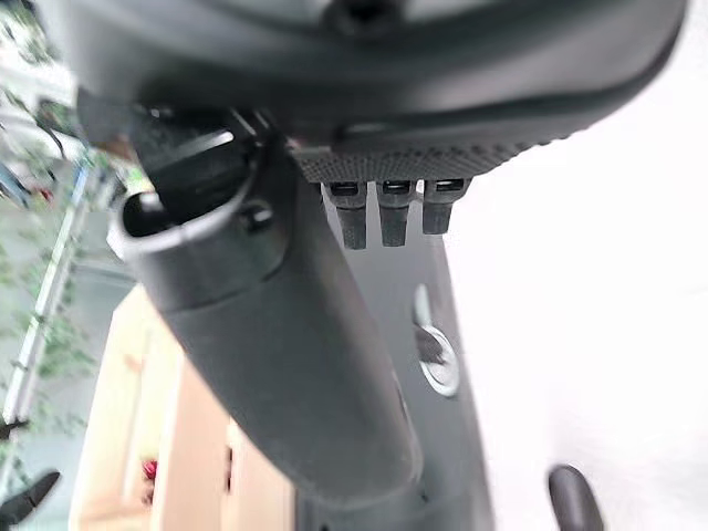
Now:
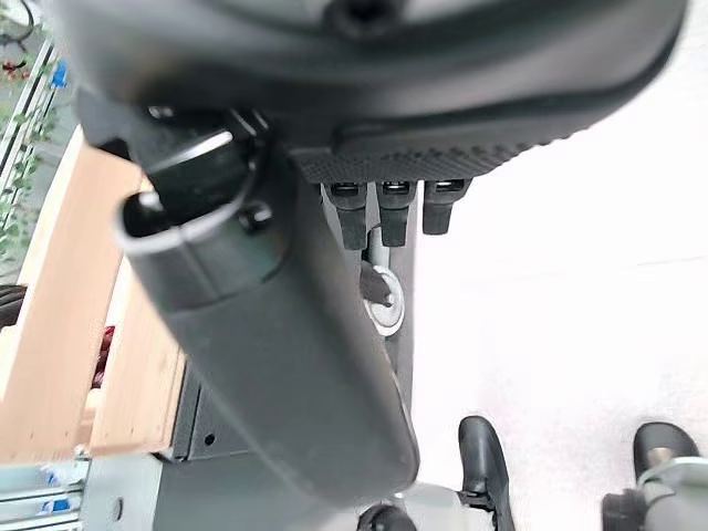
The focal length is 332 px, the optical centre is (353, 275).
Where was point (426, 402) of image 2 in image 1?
[502, 458]
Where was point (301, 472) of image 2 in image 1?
on the gripper
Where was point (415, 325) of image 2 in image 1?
[472, 380]
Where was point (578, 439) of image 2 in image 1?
[668, 471]
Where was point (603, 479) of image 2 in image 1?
[702, 506]
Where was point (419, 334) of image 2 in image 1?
[478, 388]
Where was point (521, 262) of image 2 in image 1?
[564, 304]
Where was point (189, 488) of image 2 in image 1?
out of view
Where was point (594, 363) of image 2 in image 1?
[663, 391]
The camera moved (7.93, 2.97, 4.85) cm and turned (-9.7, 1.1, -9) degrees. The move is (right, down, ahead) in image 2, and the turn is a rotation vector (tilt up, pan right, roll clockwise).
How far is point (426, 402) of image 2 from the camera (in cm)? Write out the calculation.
Same point in image 1: (502, 458)
Lens distortion: small
Without the rotation = (502, 458) rotated by (9.7, -1.1, 9) degrees = (460, 408)
Shift in x = 460 − 426 = 34 px
Pixels from centre = 460 − 353 = 107 px
Depth = (focal length × move right − pixels from centre × move ahead) ÷ shift = (332 × 7.93 − 107 × 4.85) ÷ 34 = (2632.76 − 518.95) ÷ 34 = 2113.81 ÷ 34 = 62.2 cm
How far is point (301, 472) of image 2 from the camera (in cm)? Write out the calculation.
Same point in image 1: it moves with the camera, so can't triangulate
Depth by eye ≈ 8.1 cm
